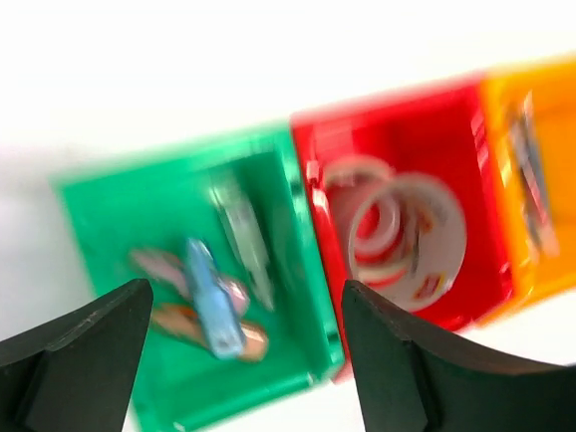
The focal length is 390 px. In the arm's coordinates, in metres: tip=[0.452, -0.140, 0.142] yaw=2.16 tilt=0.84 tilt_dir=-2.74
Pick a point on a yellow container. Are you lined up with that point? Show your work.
Yellow container: at (557, 105)
Spot straight below the gripper: (215, 255)
Gap right in the image ≈ 0.267 m
Gap up in the image ≈ 0.114 m
Image right, in the arm's axes = (cos(yaw), sin(yaw)) = (cos(2.16), sin(2.16)) = (-0.556, 0.831)
Image up, in the arm's axes = (-sin(yaw), cos(yaw)) = (-0.831, -0.556)
Move = gap right × image right + gap up × image up = 0.267 × (-0.556, 0.831) + 0.114 × (-0.831, -0.556) = (-0.243, 0.158) m
Target = tip + move = (0.452, -0.140) + (-0.243, 0.158) = (0.209, 0.018) m
Length of the move = √((-0.243)² + 0.158²) = 0.290 m
Lined up (within 0.02 m)? 0.290 ≥ 0.02, so no
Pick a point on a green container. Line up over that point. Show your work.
Green container: at (149, 203)
Spot straight below the gripper: (215, 255)
Gap right in the image ≈ -0.043 m
Gap up in the image ≈ 0.036 m
Image right, in the arm's axes = (cos(yaw), sin(yaw)) = (cos(2.16), sin(2.16)) = (-0.556, 0.831)
Image up, in the arm's axes = (-sin(yaw), cos(yaw)) = (-0.831, -0.556)
Move = gap right × image right + gap up × image up = -0.043 × (-0.556, 0.831) + 0.036 × (-0.831, -0.556) = (-0.006, -0.056) m
Target = tip + move = (0.452, -0.140) + (-0.006, -0.056) = (0.446, -0.196) m
Length of the move = √((-0.006)² + (-0.056)²) = 0.056 m
Lined up already (within 0.02 m)? 0.056 ≥ 0.02, so no
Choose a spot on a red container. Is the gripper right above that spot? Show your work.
Red container: at (429, 129)
Spot straight below the gripper: (215, 255)
Gap right in the image ≈ 0.146 m
Gap up in the image ≈ 0.087 m
Image right, in the arm's axes = (cos(yaw), sin(yaw)) = (cos(2.16), sin(2.16)) = (-0.556, 0.831)
Image up, in the arm's axes = (-sin(yaw), cos(yaw)) = (-0.831, -0.556)
Move = gap right × image right + gap up × image up = 0.146 × (-0.556, 0.831) + 0.087 × (-0.831, -0.556) = (-0.153, 0.073) m
Target = tip + move = (0.452, -0.140) + (-0.153, 0.073) = (0.299, -0.067) m
Length of the move = √((-0.153)² + 0.073²) = 0.170 m
Lined up (within 0.02 m)? 0.170 ≥ 0.02, so no
